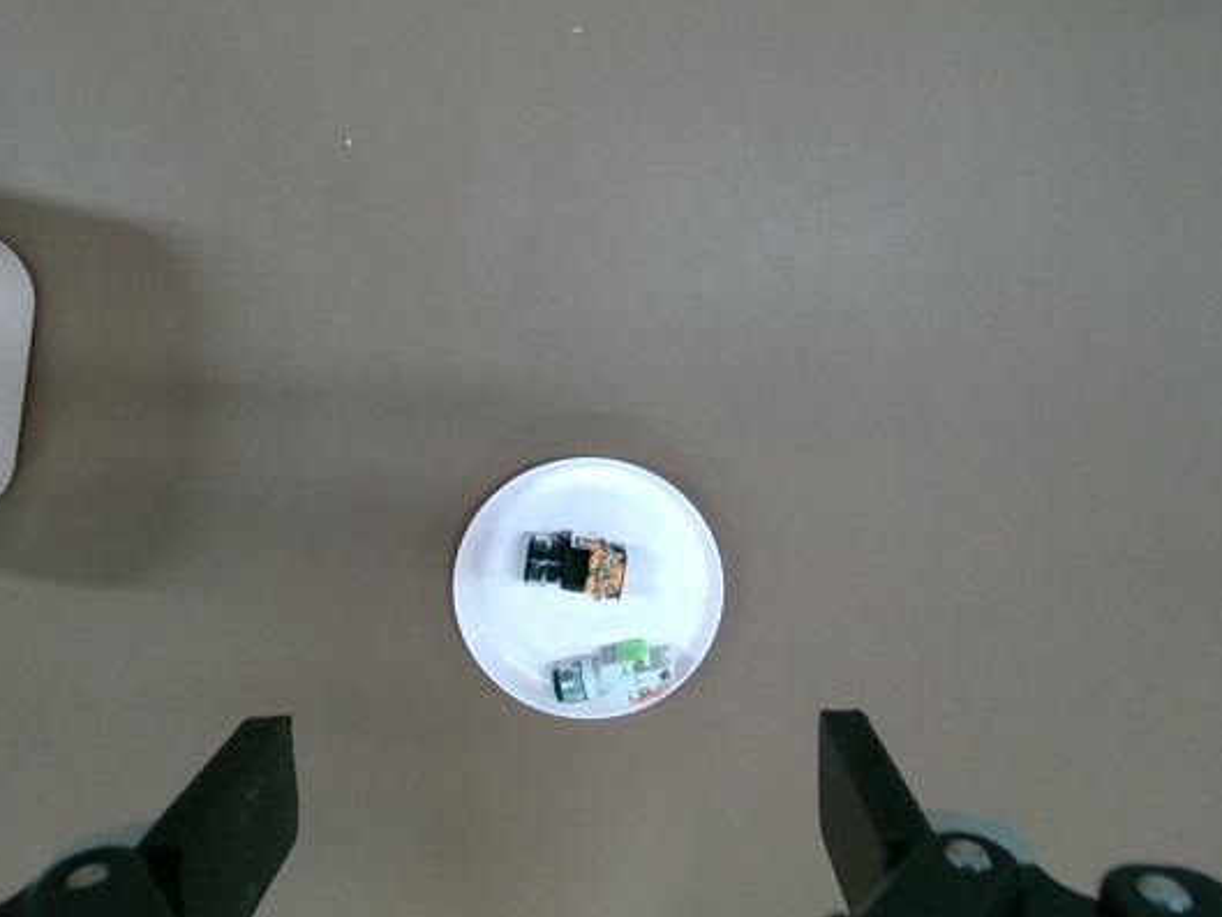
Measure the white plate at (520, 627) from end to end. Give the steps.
Physical span: about 18.4 cm
Opposite edges: (453, 587), (721, 587)
Span in the image = 721 - 453 = 268 px
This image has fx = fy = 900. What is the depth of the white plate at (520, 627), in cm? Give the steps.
Depth = focal length * physical span / span in the image = 900 * 18.4 / 268 = 61.8 cm
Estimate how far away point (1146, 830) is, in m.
0.651
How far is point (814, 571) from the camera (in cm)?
62.7
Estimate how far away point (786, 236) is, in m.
0.600
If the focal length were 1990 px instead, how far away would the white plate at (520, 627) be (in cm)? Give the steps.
Depth = focal length * physical span / span in the image = 1990 * 18.4 / 268 = 136.6 cm
